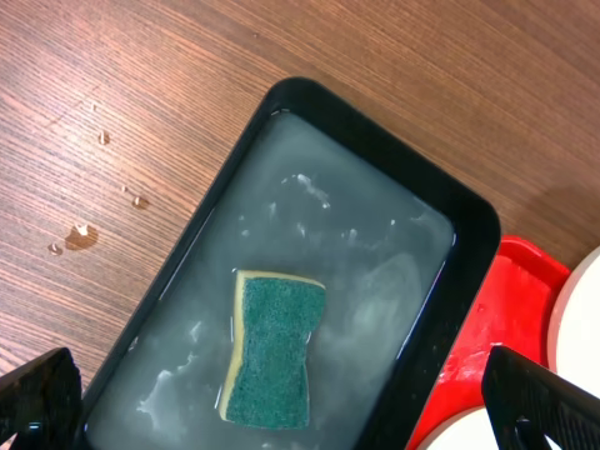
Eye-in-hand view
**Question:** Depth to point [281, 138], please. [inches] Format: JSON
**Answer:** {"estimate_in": 11.3}

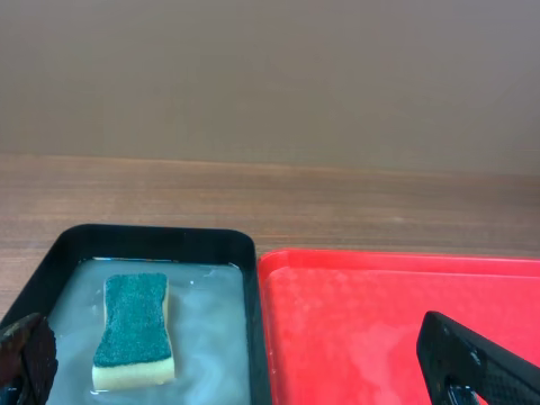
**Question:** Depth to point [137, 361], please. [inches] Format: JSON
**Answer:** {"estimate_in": 9.4}

